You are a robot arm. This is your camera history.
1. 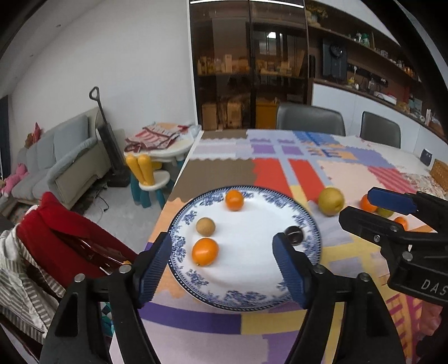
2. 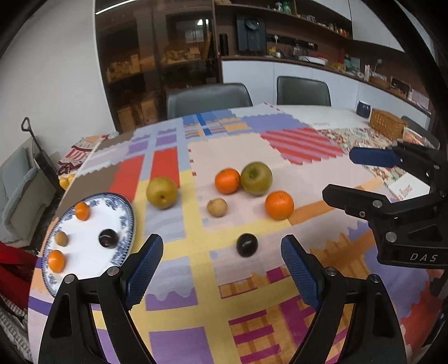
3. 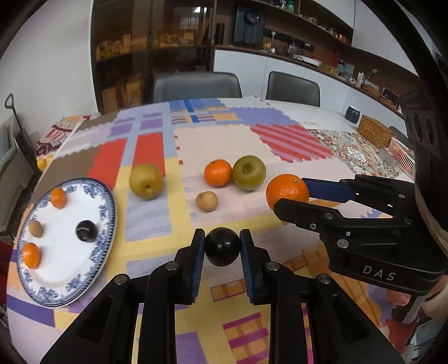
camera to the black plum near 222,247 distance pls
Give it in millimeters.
roughly 110 mm

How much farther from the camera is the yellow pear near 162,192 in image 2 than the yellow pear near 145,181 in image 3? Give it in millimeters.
32 mm

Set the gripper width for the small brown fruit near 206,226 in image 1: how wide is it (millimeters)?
roughly 28 mm

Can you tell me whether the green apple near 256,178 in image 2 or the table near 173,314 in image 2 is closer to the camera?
the table

